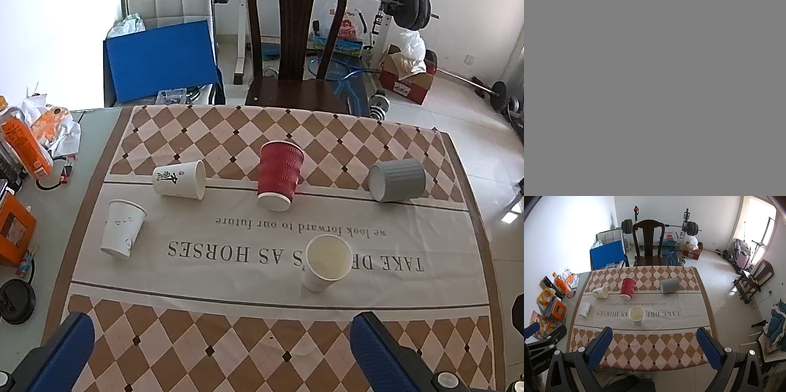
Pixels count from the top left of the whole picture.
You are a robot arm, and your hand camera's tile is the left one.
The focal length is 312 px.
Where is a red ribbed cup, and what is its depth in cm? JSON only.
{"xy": [279, 175], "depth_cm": 54.0}
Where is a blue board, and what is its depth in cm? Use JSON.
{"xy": [160, 65], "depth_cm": 115.2}
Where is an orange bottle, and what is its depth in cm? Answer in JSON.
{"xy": [18, 138], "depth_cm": 53.3}
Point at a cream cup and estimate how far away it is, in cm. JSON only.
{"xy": [326, 263], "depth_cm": 46.1}
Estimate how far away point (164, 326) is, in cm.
48.3
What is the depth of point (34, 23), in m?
0.628
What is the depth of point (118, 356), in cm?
45.7
